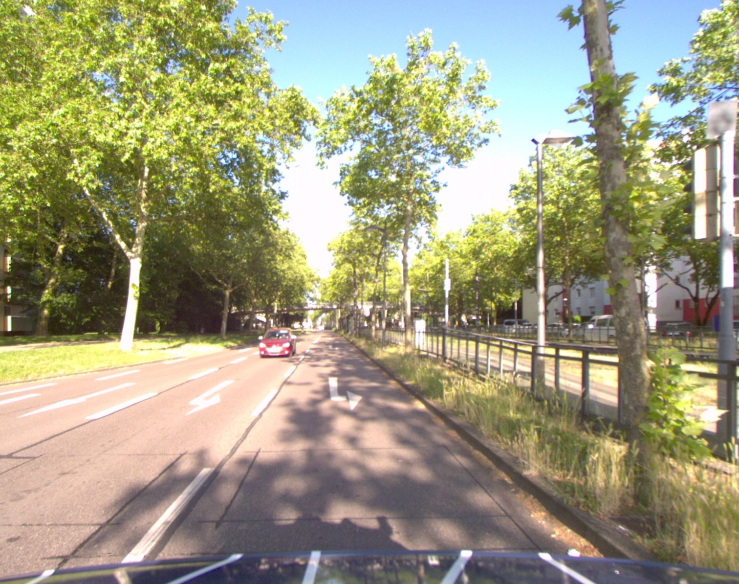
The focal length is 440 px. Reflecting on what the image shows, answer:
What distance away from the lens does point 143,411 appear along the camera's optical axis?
340 inches

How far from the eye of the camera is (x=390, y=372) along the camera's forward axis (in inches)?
534

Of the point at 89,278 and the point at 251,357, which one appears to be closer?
the point at 251,357

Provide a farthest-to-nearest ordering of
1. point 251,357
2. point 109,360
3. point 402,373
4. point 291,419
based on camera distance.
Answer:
point 251,357
point 109,360
point 402,373
point 291,419

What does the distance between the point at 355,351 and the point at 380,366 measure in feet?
32.8

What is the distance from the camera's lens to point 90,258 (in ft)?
115

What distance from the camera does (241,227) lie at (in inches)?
1075

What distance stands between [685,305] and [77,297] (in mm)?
62530

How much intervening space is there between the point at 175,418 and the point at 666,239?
7.76m

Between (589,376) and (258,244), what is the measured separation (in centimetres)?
3299

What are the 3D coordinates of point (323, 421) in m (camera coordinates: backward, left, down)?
(-7.54, 0.86, 2.26)

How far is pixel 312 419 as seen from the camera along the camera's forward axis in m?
7.66

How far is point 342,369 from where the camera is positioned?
16.0 m

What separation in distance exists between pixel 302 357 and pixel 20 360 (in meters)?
12.0

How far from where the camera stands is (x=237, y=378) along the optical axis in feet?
45.4

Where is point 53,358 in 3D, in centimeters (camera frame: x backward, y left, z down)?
(-1610, 1272, 261)

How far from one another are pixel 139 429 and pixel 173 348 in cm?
2119

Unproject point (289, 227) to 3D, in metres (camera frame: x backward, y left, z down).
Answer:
(-37.93, 7.28, -5.42)

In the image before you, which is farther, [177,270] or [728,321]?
[177,270]

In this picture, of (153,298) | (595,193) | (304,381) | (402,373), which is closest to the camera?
(595,193)

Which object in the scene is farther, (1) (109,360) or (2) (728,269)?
(1) (109,360)

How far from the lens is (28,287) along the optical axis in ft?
107

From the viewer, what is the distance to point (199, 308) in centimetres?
5205
